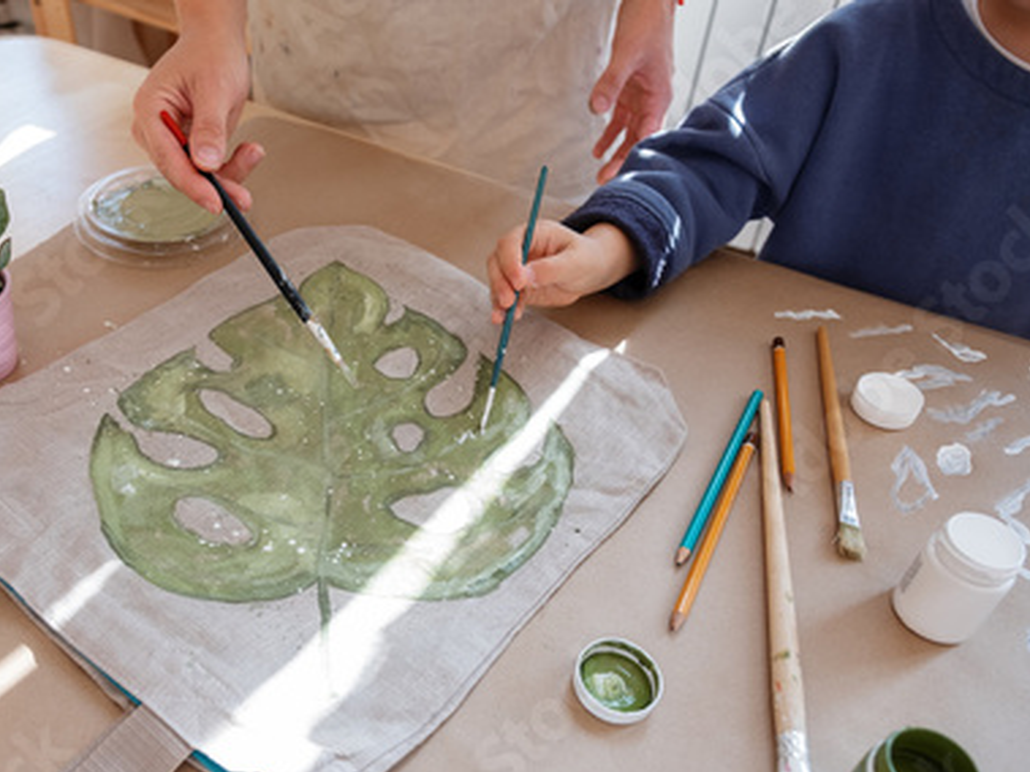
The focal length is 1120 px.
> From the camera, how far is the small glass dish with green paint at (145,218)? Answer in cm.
approx. 81.9cm
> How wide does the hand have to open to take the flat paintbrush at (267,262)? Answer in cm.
approx. 0.8cm
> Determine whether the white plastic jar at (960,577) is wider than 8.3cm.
nope
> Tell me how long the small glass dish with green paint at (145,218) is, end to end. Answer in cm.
approx. 10.9cm
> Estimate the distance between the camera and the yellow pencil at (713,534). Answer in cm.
approx. 61.4cm
